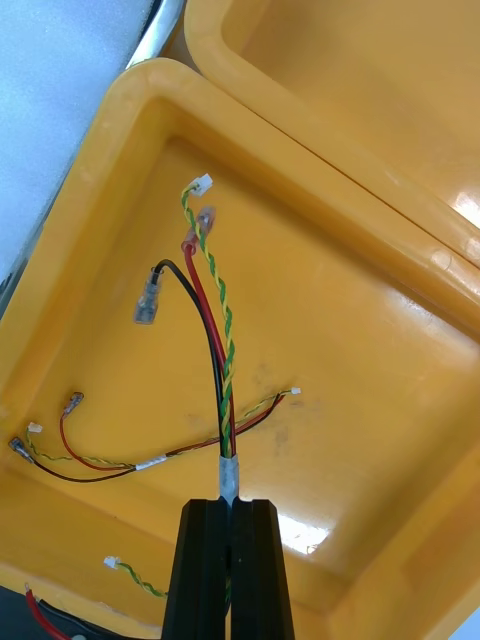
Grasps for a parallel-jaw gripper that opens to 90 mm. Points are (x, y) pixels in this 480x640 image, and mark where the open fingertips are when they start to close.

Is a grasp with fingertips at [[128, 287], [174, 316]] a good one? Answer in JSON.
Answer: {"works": true}

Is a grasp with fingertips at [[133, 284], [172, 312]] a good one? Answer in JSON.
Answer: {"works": true}

